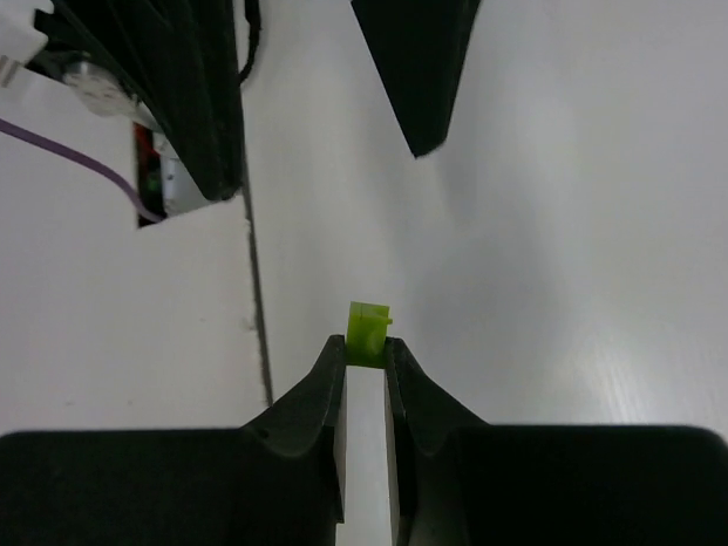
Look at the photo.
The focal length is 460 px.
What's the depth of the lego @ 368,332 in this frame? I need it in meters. Roughly 0.138 metres.
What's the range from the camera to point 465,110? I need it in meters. Around 0.370 metres.
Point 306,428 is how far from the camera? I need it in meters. About 0.078 metres.
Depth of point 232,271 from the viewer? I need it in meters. It's 0.427 metres away.
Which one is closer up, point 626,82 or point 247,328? The nearer one is point 626,82.
